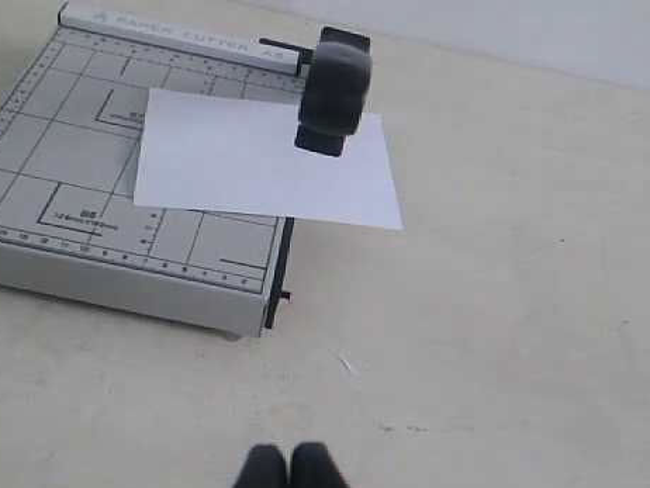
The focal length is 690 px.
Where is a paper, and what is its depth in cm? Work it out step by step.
Location: (217, 153)
Opposite edges: (142, 146), (391, 175)
Size in the image = sqrt((391 - 142)**2 + (175 - 146)**2) = 251 px
Actual size ~ 14.9 cm
Distance = focal length * actual size / size in the image = 690 * 14.9 / 251 = 41.0 cm
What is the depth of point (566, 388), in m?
0.382
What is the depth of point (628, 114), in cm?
58.7
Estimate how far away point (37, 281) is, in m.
0.358
